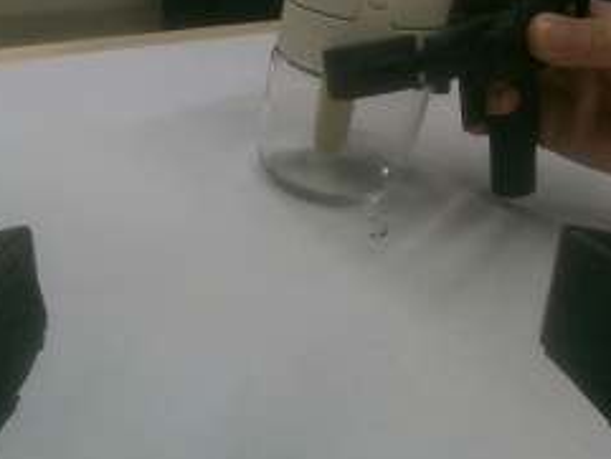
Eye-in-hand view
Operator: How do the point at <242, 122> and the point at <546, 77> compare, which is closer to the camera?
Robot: It's the point at <546, 77>.
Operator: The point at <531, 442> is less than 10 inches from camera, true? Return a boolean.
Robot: True
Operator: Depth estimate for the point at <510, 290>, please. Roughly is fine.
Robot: The depth is 10 inches.
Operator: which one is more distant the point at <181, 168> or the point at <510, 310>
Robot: I'd go with the point at <181, 168>.
